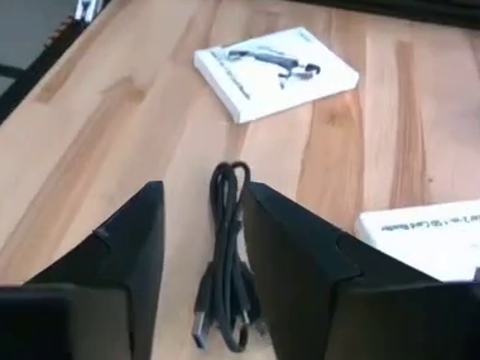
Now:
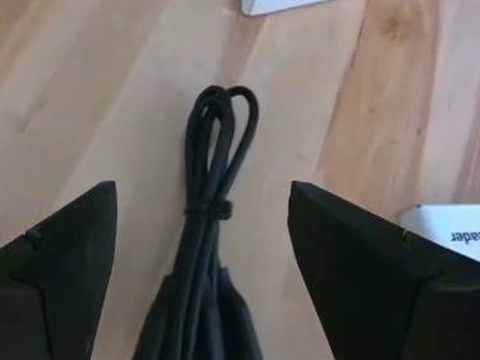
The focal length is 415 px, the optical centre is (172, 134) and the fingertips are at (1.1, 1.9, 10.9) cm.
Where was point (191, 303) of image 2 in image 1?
[224, 275]
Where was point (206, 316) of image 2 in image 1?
[235, 283]
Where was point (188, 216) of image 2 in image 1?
[217, 233]
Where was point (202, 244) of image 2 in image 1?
[227, 245]
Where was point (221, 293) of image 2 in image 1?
[243, 273]
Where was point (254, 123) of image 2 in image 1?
[248, 179]
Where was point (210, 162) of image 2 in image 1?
[226, 204]
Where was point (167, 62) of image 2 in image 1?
[192, 156]
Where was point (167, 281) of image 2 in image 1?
[210, 264]
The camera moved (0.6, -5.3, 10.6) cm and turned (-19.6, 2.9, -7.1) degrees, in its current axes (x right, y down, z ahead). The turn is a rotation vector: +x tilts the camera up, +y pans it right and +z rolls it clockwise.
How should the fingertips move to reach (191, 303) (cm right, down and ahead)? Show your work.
Same point in image 1: (224, 275)
Lens distortion: small
Without the rotation = (224, 275) rotated by (19.6, -2.9, 7.1) degrees = (192, 132)
Parallax in y = 132 - 303 = -171 px
Pixels from centre = 132 - 134 = -2 px
Depth = (focal length * move down - pixels from centre * move ahead) / parallax = (415 * (-5.3) - (-2) * 10.6) / (-171) = (-2199.5 - (-21.2)) / (-171) = -2178.3 / (-171) = 12.7 cm
Right of the camera = (x - centre x) * depth / focal length = (191 - 172) * 12.7 / 415 = 0.6 cm
Down from the camera = (y - centre y) * depth / focal length = (303 - 134) * 12.7 / 415 = 5.2 cm
Offset = (right, down, depth) - fingertips = (0.6, 5.2, 12.7) - (1.1, 1.9, 10.9) = (-0.5, 3.3, 1.8) cm
Would the fingertips close on that exact spot? no
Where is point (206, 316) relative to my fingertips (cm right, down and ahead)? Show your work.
Same point in image 1: (235, 283)
Lens distortion: small
Without the rotation = (235, 283) rotated by (19.6, -2.9, 7.1) degrees = (201, 140)
Parallax in y = 140 - 316 = -176 px
Pixels from centre = 140 - 134 = 6 px
Depth = (focal length * move down - pixels from centre * move ahead) / parallax = (415 * (-5.3) - 6 * 10.6) / (-176) = (-2199.5 - 63.6) / (-176) = -2263.1 / (-176) = 12.9 cm
Right of the camera = (x - centre x) * depth / focal length = (206 - 172) * 12.9 / 415 = 1.1 cm
Down from the camera = (y - centre y) * depth / focal length = (316 - 134) * 12.9 / 415 = 5.7 cm
Offset = (right, down, depth) - fingertips = (1.1, 5.7, 12.9) - (1.1, 1.9, 10.9) = (0.0, 3.8, 2.0) cm
Would the fingertips close on that exact spot? no
